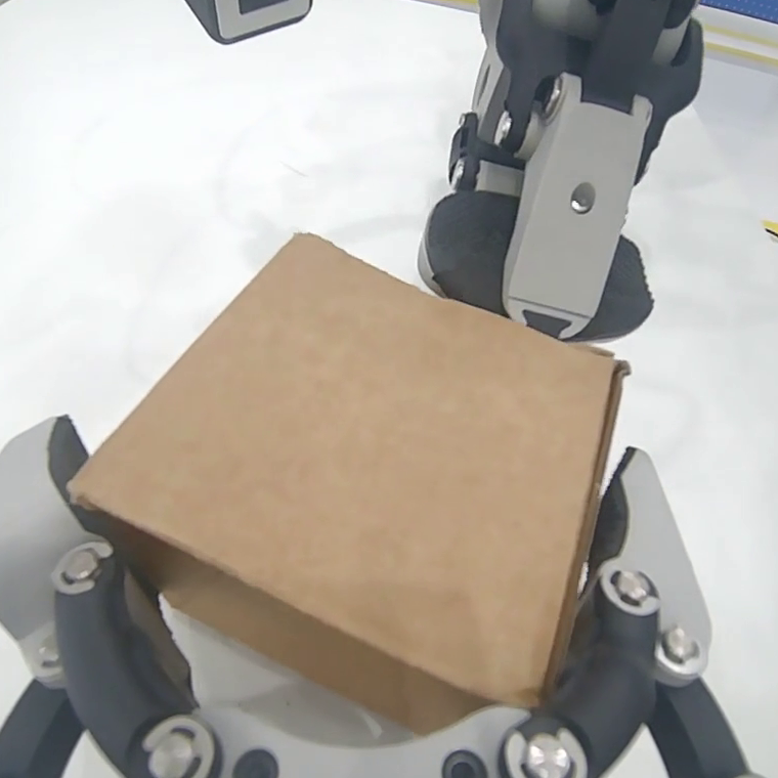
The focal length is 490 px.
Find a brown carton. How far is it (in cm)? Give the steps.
Location: (362, 478)
Endpoints: (166, 374), (578, 576)
Size in pixels = √((578 − 166)² + (576 − 374)²) = 459 px
Actual size ≈ 8.1 cm
Depth = focal length × actual size / size in pixels = 490 × 8.1 / 459 = 8.6 cm
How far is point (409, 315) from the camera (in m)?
0.11
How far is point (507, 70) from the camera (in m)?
0.12
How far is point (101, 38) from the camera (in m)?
0.35
